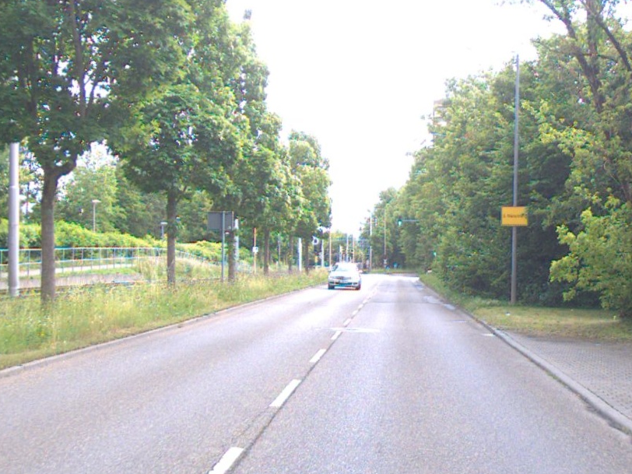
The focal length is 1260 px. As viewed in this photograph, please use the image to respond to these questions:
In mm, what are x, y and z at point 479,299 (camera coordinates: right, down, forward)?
(5364, 1961, 41007)

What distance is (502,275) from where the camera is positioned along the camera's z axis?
141 feet

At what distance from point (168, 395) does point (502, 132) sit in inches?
1202

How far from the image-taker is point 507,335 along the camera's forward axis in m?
26.4

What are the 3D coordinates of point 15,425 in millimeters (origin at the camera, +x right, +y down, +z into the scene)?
(-2707, 1630, 11693)

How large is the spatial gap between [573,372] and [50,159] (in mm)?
10228

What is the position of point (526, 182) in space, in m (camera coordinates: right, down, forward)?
(7.22, -1.79, 42.70)

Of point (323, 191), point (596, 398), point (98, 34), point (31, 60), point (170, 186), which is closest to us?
point (596, 398)

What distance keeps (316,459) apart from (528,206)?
31932mm

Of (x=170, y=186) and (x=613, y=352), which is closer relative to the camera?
(x=613, y=352)

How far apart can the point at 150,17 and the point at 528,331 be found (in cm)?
1135

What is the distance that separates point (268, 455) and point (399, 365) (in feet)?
30.4

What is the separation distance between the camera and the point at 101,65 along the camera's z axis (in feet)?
83.8

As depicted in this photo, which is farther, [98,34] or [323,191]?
[323,191]

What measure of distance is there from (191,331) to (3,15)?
7.75 m

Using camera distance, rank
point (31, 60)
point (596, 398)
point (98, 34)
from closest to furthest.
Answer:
point (596, 398) < point (98, 34) < point (31, 60)

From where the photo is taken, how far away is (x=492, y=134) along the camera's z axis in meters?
48.3

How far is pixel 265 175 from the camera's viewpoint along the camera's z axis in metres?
48.6

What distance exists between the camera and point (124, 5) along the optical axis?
71.1 ft

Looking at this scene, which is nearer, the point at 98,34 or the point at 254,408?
the point at 254,408

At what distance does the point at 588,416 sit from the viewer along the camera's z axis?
1313cm

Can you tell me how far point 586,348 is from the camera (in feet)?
74.5

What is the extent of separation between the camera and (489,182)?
43104 mm
